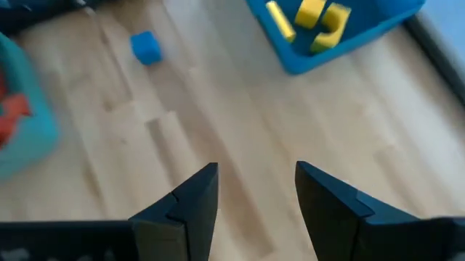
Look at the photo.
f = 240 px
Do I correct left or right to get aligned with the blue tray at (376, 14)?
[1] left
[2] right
2
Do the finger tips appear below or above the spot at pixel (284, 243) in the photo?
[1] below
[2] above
2
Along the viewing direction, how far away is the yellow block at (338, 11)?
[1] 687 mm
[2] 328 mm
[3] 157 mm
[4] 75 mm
2
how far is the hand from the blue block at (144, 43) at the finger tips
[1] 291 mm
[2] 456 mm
1
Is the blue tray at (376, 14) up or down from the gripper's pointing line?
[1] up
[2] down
1
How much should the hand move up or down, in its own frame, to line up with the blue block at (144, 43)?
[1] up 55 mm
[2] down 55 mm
1
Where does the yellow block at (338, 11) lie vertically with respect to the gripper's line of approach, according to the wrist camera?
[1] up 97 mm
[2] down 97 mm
1
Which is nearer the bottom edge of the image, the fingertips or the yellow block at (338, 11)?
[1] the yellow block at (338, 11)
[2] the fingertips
2
